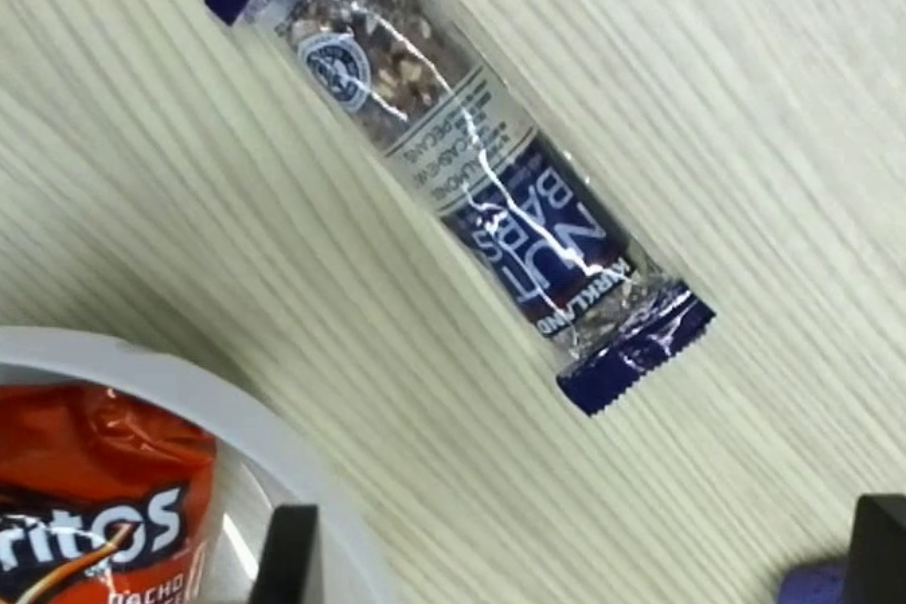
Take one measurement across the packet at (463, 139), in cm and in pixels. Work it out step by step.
True size ≈ 3.5 cm
Endpoints: (409, 190), (511, 96)
Size in the image = √((511 - 409)² + (190 - 96)²) = 139 px
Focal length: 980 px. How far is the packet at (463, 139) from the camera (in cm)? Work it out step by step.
Distance from the camera = focal length · true size / size in the image = 980 · 3.5 / 139 = 24.7 cm
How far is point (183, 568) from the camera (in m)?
0.278
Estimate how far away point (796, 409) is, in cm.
29.7
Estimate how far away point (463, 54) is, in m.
0.249
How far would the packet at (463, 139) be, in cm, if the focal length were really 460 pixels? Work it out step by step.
Distance from the camera = focal length · true size / size in the image = 460 · 3.5 / 139 = 11.6 cm
